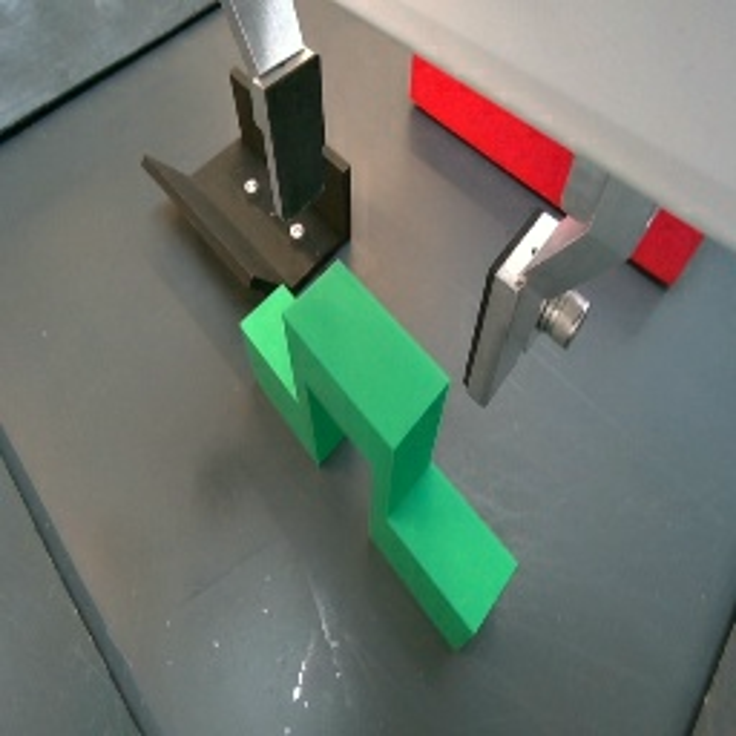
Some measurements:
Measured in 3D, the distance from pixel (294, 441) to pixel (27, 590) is 14.1 centimetres.
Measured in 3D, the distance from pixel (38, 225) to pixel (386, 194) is 26.3 centimetres.
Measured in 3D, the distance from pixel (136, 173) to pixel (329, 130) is 15.8 centimetres.
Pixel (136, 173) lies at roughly 35.6 centimetres from the camera.
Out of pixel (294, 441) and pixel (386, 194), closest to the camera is pixel (294, 441).
